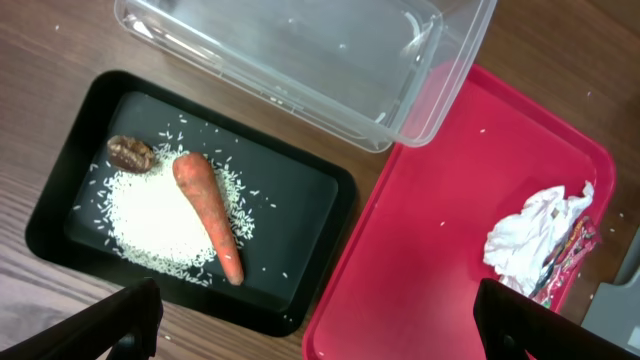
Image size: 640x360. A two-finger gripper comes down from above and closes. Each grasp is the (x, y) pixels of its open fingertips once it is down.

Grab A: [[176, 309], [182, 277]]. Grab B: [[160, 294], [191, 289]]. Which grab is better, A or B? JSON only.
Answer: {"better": "A", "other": "slips"}

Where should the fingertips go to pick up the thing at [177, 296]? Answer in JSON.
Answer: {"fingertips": [[170, 305], [182, 278]]}

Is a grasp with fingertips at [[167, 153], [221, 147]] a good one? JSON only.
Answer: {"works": false, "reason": "slips"}

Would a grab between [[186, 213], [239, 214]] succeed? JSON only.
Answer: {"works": true}

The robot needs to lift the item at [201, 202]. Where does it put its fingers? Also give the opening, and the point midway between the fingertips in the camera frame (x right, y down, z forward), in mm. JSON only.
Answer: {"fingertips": [[193, 226], [239, 213]], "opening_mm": 48, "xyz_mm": [-109, 41, 340]}

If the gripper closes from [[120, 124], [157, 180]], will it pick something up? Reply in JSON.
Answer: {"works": true}

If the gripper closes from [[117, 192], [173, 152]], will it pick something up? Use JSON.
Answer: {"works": false, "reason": "slips"}

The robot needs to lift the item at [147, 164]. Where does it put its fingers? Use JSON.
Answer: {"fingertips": [[113, 168], [153, 144]]}

